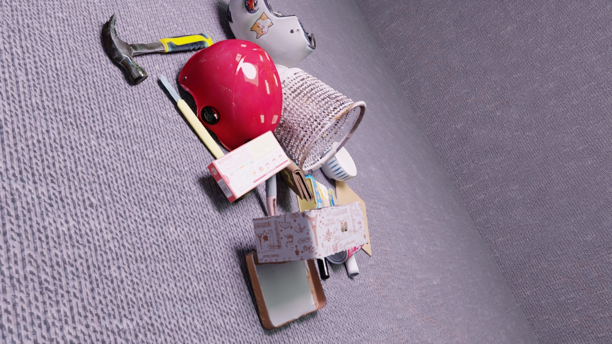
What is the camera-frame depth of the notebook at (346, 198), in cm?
122.8
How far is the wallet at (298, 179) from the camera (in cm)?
95.0
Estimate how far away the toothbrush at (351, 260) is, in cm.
108.8
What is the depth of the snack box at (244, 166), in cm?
80.6
